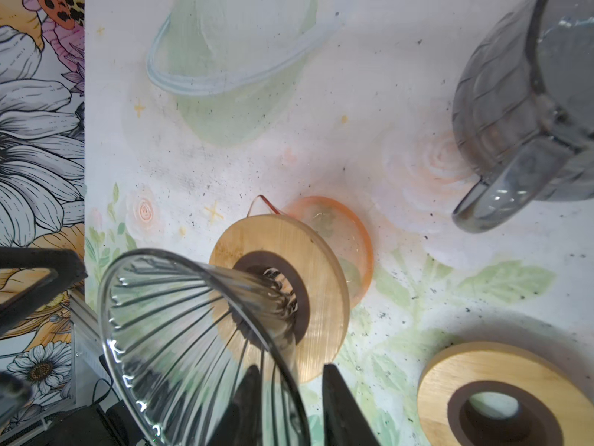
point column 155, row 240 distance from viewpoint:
36 centimeters
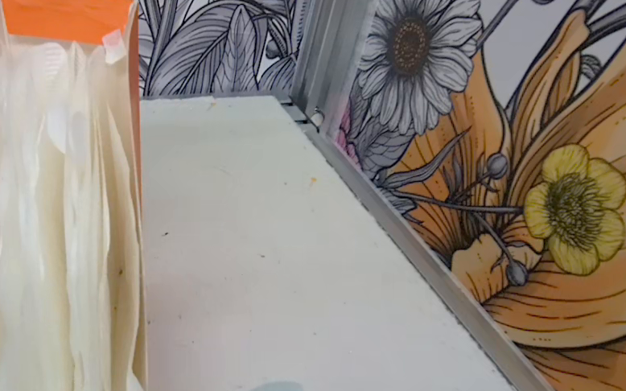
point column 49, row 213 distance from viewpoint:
15 centimeters
